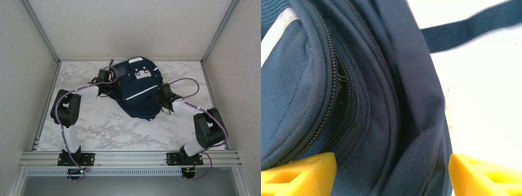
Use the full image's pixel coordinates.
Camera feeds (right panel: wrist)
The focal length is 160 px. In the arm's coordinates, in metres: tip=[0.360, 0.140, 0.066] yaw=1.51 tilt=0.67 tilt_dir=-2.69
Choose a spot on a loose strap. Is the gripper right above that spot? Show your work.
Loose strap: pixel (473, 24)
Going straight down, the gripper lands at: (393, 158)
Gap right in the image ~ 0.053 m
Gap up in the image ~ 0.098 m
Image right, in the arm's axes = (cos(yaw), sin(yaw)) = (cos(1.51), sin(1.51)) = (0.061, 0.998)
Image up, in the arm's axes = (-sin(yaw), cos(yaw)) = (-0.998, 0.061)
Move = gap right * image right + gap up * image up = 0.053 * (0.061, 0.998) + 0.098 * (-0.998, 0.061) = (-0.095, 0.059) m
New position = tip + move = (0.360, 0.140) + (-0.095, 0.059) = (0.265, 0.199) m
Length of the move = sqrt((-0.095)**2 + 0.059**2) = 0.112 m
Lined up (within 0.02 m)? 0.112 >= 0.02, so no
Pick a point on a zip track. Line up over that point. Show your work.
Zip track: pixel (334, 82)
Going straight down, the gripper lands at: (393, 158)
Gap right in the image ~ -0.022 m
Gap up in the image ~ 0.042 m
Image right, in the arm's axes = (cos(yaw), sin(yaw)) = (cos(1.51), sin(1.51)) = (0.061, 0.998)
Image up, in the arm's axes = (-sin(yaw), cos(yaw)) = (-0.998, 0.061)
Move = gap right * image right + gap up * image up = -0.022 * (0.061, 0.998) + 0.042 * (-0.998, 0.061) = (-0.043, -0.019) m
New position = tip + move = (0.360, 0.140) + (-0.043, -0.019) = (0.317, 0.121) m
Length of the move = sqrt((-0.043)**2 + (-0.019)**2) = 0.047 m
Lined up to begin with (within 0.02 m)? 0.047 >= 0.02, so no
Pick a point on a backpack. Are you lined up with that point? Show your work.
Backpack: pixel (363, 102)
Going straight down, the gripper lands at: (393, 158)
Gap right in the image ~ -0.014 m
Gap up in the image ~ 0.032 m
Image right, in the arm's axes = (cos(yaw), sin(yaw)) = (cos(1.51), sin(1.51)) = (0.061, 0.998)
Image up, in the arm's axes = (-sin(yaw), cos(yaw)) = (-0.998, 0.061)
Move = gap right * image right + gap up * image up = -0.014 * (0.061, 0.998) + 0.032 * (-0.998, 0.061) = (-0.033, -0.012) m
New position = tip + move = (0.360, 0.140) + (-0.033, -0.012) = (0.327, 0.128) m
Length of the move = sqrt((-0.033)**2 + (-0.012)**2) = 0.035 m
Lined up (within 0.02 m)? 0.035 >= 0.02, so no
